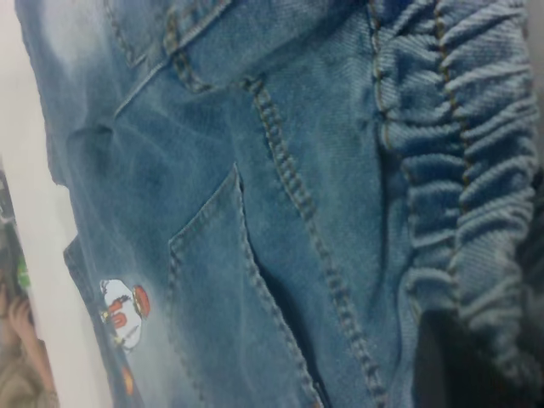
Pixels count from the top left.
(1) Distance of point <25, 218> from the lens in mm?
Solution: 787 mm.
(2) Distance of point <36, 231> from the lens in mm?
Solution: 737 mm.
